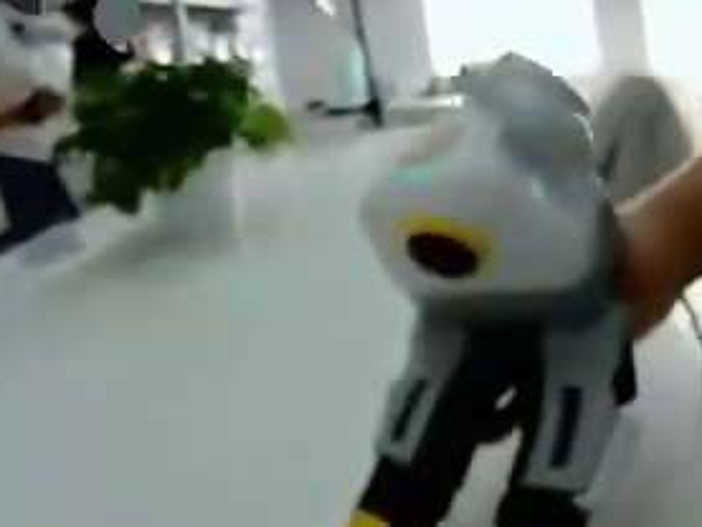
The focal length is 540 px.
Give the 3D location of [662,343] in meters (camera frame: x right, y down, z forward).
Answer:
(0.228, 0.051, 0.344)

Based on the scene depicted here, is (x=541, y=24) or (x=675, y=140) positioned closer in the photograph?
(x=675, y=140)

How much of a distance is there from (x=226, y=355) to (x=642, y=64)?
5.118 m

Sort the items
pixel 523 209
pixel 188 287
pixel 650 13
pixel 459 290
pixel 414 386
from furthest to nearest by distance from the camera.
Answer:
pixel 650 13 > pixel 188 287 > pixel 414 386 > pixel 459 290 > pixel 523 209

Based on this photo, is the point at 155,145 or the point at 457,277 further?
the point at 155,145

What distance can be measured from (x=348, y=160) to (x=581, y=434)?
3.993ft

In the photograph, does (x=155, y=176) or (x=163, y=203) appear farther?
(x=163, y=203)

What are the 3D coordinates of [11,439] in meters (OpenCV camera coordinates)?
(-0.255, 0.125, 0.331)

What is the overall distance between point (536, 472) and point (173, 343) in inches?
14.76

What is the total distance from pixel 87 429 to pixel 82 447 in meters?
0.023

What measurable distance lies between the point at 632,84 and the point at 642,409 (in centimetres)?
85.6

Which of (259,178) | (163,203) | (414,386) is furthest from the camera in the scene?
(259,178)

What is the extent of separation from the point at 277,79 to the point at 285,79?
0.077m

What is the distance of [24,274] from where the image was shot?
81.0cm

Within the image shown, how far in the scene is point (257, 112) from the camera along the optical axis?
0.787 m

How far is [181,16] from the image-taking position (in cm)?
324.3

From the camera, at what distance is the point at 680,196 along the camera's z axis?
0.228 metres

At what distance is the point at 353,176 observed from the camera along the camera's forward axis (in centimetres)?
111.8

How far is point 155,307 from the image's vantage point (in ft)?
1.806

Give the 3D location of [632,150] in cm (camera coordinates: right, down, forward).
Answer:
(50.9, -21.8, 87.7)

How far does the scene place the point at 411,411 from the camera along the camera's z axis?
196 millimetres

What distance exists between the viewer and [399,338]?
1.339ft

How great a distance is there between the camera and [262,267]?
0.620 meters
